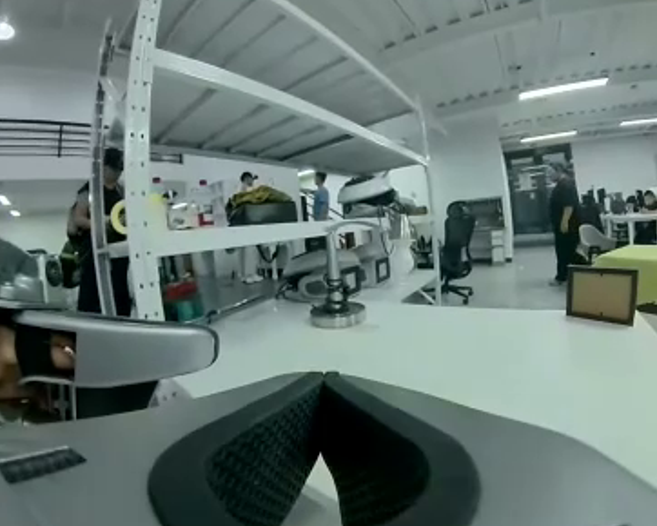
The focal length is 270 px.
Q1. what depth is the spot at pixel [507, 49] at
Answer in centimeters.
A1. 228.4

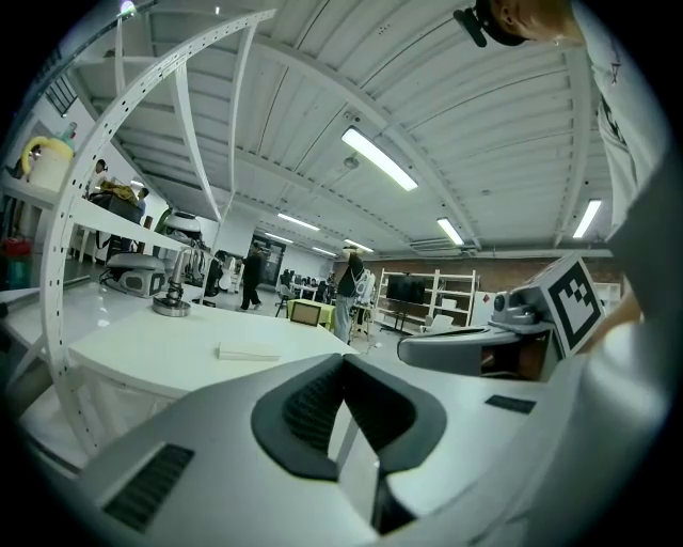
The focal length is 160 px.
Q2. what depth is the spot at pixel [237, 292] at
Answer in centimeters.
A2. 466.2

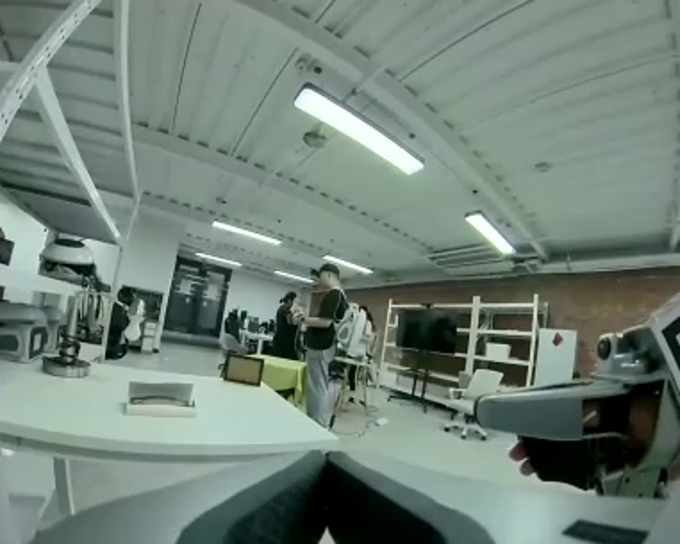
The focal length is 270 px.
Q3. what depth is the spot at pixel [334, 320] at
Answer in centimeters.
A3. 236.7

